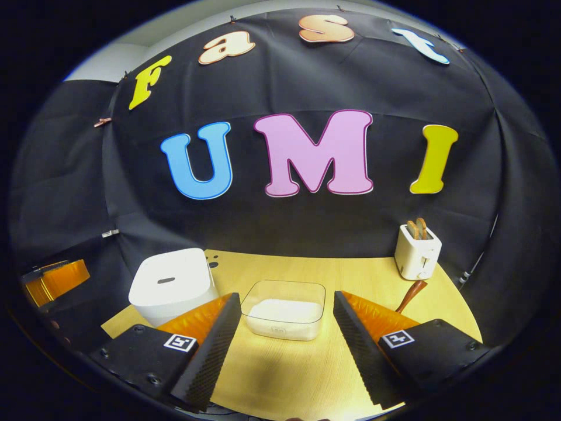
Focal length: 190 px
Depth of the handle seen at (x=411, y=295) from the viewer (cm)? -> 29.8 centimeters
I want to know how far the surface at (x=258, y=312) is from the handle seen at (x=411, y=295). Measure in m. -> 0.405 meters
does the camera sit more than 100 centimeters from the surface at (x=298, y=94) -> no
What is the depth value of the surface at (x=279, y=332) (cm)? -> 35.7 centimeters
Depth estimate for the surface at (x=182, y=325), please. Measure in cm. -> 8.1 centimeters
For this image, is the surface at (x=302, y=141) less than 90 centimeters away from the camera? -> yes
